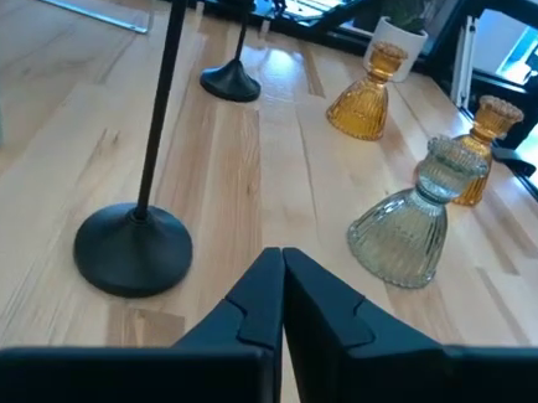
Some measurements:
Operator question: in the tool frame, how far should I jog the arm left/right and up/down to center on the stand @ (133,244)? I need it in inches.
3.0 inches to the left, then 1.9 inches down.
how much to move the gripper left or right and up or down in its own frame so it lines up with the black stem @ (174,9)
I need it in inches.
1.6 inches to the left, then 2.9 inches up.
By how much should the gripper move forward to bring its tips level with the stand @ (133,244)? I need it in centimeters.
11.2 centimeters.
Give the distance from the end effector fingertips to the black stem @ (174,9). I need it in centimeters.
11.9 centimeters.
